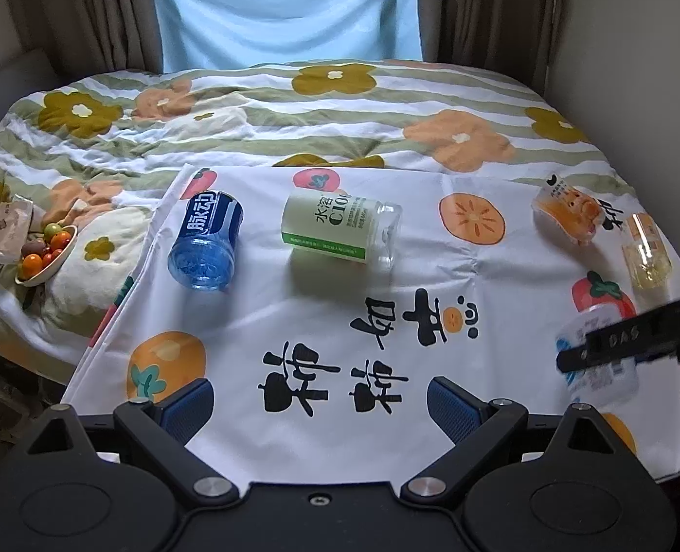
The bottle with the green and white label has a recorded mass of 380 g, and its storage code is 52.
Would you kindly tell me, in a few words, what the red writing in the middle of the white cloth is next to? The writing is black, not red.
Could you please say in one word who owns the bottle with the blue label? Unknown
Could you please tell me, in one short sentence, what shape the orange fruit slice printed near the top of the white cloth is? The printed fruit slice is roughly round.
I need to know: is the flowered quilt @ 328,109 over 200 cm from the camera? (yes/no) no
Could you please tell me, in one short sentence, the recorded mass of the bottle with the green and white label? Its recorded mass is 380 g.
